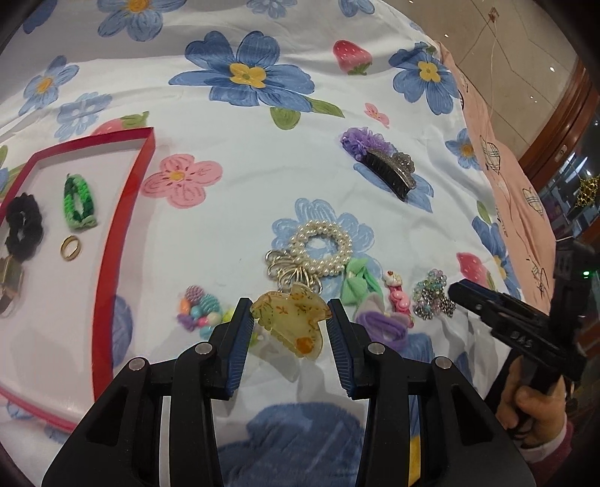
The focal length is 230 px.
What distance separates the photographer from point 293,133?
297mm

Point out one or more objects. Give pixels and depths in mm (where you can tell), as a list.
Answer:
- pearl bracelet [323,249]
- red-rimmed tray [124,209]: 153 mm
- gold ring [70,248]
- purple scrunchie [360,142]: 317 mm
- pink cloth [518,180]
- black scrunchie [23,226]

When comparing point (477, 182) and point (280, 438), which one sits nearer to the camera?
point (280, 438)

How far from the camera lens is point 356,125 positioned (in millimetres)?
390

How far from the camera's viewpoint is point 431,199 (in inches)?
13.05

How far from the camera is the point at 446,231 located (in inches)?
11.68

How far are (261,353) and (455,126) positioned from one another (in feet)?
2.338

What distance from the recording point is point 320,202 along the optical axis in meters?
0.240

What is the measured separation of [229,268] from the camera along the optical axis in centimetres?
17.3

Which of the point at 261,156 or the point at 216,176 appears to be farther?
the point at 261,156

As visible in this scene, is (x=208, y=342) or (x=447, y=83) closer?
(x=208, y=342)

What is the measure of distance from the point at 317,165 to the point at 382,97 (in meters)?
0.408

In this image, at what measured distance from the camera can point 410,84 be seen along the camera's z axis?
459 millimetres

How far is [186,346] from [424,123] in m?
0.695

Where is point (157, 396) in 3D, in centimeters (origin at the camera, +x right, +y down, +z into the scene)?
(-4.7, 5.4, 6.0)

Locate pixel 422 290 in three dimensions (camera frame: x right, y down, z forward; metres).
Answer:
(0.143, 0.047, 0.216)

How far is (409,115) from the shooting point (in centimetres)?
48.6

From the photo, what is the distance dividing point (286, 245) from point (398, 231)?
0.144 m
